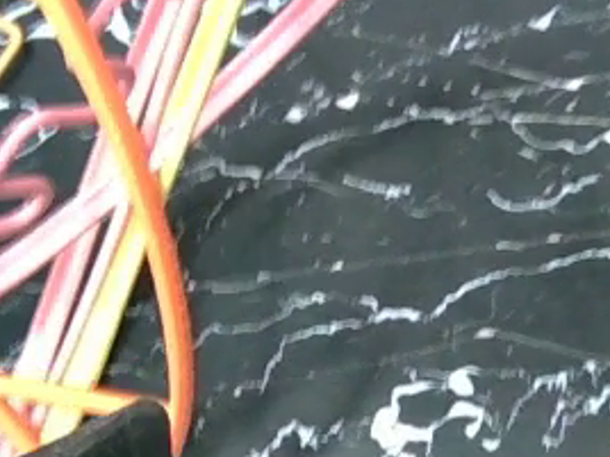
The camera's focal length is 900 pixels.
(1) Depth of the spot at pixel <317, 62> from the viewer?
Solution: 37.8 cm.
(2) What's the distance from my viewpoint to the spot at pixel <112, 10>?
Solution: 41.6 cm.
(3) Estimate how far from the lens the spot at pixel <338, 176> is.
Solution: 35.6 cm.
(4) Please compute the straight-line distance between the spot at pixel <153, 426> and the spot at pixel <338, 176>.
Solution: 22.0 cm.
(5) How distant is the spot at pixel <233, 219> from the spot at pixel <317, 62>?
Solution: 7.4 cm.
(6) Between the spot at pixel <153, 426> and the spot at pixel <233, 219>, which is nearer the lens?
Solution: The spot at pixel <153, 426>.
(7) How far is the spot at pixel <112, 10> to the spot at pixel <99, 358>?
Solution: 15.6 cm.
(8) Estimate the distance from the camera to the spot at pixel <99, 358>.
Solution: 34.9 cm.
